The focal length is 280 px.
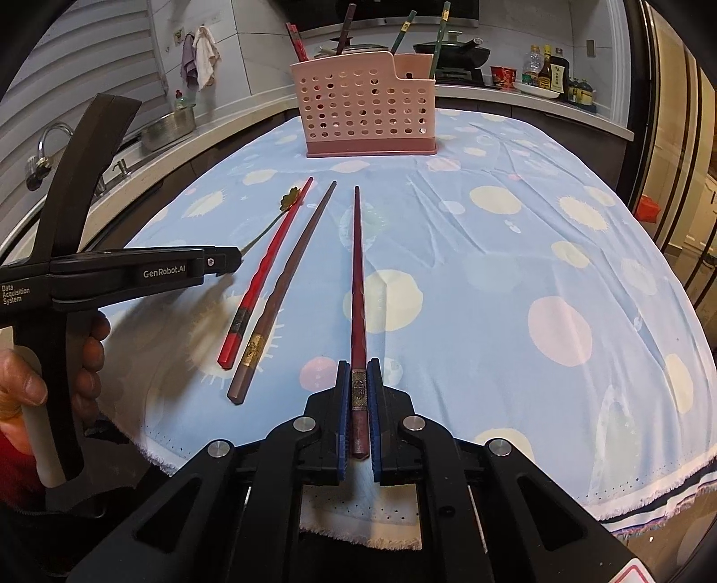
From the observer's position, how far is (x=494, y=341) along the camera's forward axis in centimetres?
13.1

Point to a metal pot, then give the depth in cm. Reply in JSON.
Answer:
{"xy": [168, 125], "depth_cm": 67.9}

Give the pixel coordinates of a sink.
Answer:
(41, 143)

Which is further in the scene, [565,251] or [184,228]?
[184,228]

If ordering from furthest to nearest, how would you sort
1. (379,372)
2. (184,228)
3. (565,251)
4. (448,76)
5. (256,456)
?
1. (448,76)
2. (184,228)
3. (565,251)
4. (379,372)
5. (256,456)

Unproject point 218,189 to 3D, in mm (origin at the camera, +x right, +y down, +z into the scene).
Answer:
(-199, -157, 330)

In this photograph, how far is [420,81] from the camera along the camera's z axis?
25.1 centimetres

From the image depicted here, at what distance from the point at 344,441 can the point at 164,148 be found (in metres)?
1.03

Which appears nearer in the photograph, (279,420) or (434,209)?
(279,420)

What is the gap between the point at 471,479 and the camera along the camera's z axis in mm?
62

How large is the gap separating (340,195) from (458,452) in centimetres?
24.2

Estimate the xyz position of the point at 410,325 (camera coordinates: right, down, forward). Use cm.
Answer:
(2.6, 1.3, 14.4)

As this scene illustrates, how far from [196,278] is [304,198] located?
167mm

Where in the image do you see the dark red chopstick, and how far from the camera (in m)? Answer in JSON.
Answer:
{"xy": [357, 277], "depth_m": 0.172}

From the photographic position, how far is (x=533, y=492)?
48mm

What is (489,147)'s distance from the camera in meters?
0.34

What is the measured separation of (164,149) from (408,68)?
2.521 feet

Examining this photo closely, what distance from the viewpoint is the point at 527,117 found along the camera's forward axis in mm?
644

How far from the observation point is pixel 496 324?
5.40 inches

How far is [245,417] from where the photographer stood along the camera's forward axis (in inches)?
4.61
